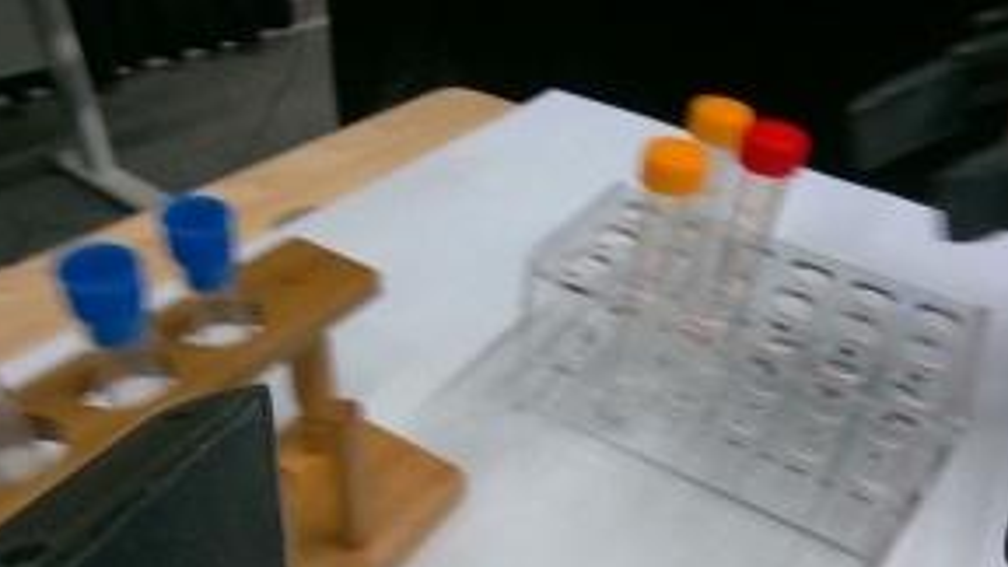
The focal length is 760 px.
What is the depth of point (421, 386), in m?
0.32
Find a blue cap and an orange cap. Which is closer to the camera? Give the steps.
Blue cap: pixel (103, 264), depth: about 16.0 cm
Orange cap: pixel (673, 166), depth: about 23.2 cm
Comparison: 16.0 < 23.2
Closer to the camera: blue cap
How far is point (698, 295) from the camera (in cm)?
27.0
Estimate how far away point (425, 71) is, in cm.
146.9
